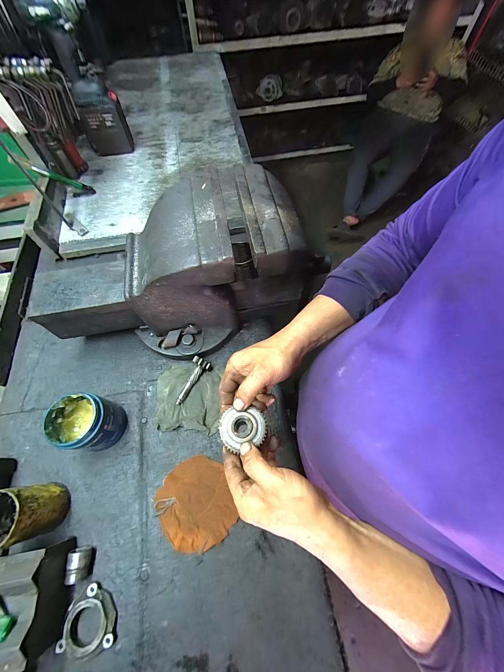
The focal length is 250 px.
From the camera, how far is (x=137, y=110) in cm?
97.6

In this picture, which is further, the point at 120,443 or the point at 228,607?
the point at 120,443

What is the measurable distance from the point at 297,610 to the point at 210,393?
0.369m

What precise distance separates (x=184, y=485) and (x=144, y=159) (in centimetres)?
96.5

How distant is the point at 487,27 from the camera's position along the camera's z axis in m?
1.569

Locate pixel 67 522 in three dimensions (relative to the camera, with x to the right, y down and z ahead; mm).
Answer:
(-321, 324, 440)

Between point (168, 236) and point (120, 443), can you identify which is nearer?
point (168, 236)

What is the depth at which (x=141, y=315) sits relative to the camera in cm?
47.0

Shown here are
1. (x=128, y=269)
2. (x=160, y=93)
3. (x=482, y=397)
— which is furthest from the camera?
(x=160, y=93)

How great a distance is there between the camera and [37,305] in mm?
454

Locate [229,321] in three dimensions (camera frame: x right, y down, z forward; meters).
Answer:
(-0.047, -0.030, 0.536)

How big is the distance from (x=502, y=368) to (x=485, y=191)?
5.86 inches

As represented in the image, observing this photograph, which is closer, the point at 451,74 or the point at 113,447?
the point at 113,447

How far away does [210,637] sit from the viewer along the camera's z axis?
37.9 cm

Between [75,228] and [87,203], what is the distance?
105 mm

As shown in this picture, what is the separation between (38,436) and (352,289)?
2.098 feet

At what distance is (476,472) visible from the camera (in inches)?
6.48

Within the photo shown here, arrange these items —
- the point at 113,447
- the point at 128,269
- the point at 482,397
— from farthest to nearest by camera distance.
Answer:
the point at 113,447 → the point at 128,269 → the point at 482,397

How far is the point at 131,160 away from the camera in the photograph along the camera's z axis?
83.7cm

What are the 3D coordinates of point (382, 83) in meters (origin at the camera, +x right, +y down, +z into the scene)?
(0.868, -1.685, 1.688)

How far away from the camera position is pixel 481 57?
162.0 cm

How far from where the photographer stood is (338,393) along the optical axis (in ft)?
0.945

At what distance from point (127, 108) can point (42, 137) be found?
0.472m
